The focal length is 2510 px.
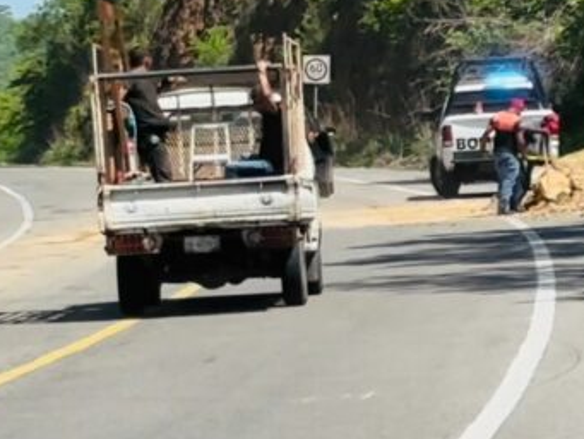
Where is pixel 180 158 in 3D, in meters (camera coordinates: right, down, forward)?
(-1.06, -0.58, 23.96)

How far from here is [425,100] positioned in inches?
2667

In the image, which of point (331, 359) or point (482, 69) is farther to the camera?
point (482, 69)

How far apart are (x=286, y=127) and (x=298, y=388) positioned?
278 inches

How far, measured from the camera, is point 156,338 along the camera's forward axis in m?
19.8

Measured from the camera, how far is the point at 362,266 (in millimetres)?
27255

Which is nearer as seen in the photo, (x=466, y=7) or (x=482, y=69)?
(x=482, y=69)

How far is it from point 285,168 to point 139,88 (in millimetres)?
1527

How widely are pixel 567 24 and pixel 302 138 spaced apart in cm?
3579

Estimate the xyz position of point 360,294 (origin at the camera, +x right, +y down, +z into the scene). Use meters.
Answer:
(0.64, 0.69, 23.32)

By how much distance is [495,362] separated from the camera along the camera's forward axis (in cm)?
1662

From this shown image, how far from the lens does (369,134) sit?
72257 millimetres

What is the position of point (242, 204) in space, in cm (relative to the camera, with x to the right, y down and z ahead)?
(-43, -12, 2154)

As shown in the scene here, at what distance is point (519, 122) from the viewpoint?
1492 inches

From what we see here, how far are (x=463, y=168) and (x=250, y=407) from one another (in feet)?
94.3

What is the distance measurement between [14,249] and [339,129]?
1461 inches

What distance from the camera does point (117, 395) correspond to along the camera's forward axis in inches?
625

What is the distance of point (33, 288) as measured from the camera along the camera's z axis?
2742cm

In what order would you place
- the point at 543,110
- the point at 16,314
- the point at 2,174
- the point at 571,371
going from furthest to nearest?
the point at 2,174
the point at 543,110
the point at 16,314
the point at 571,371

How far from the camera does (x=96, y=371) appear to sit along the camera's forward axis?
17492 millimetres

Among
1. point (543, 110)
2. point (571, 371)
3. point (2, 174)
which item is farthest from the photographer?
point (2, 174)

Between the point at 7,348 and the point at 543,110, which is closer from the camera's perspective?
the point at 7,348

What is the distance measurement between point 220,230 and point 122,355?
3318mm
